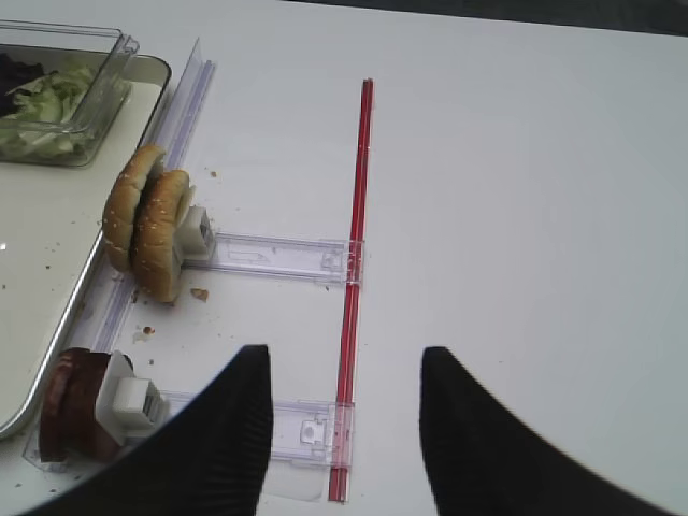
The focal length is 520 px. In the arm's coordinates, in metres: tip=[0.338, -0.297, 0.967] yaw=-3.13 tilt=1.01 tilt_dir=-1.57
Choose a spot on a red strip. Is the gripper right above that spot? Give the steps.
Red strip: at (347, 355)
Going straight down, the gripper lands: below the picture
Error right in the picture ≈ 0.007 m
Error up in the picture ≈ 0.106 m
Picture right, in the arm's axes = (cos(yaw), sin(yaw)) = (cos(-3.13), sin(-3.13)) = (-1.000, -0.012)
Picture up, in the arm's axes = (-sin(yaw), cos(yaw)) = (0.012, -1.000)
Move = error right × picture right + error up × picture up = 0.007 × (-1.000, -0.012) + 0.106 × (0.012, -1.000) = (-0.006, -0.106) m
Goal = tip + move = (0.338, -0.297) + (-0.006, -0.106) = (0.332, -0.403) m
Distance to move = √((-0.006)² + (-0.106)²) = 0.106 m
Lined up (within 0.02 m)? 0.106 ≥ 0.02, so no
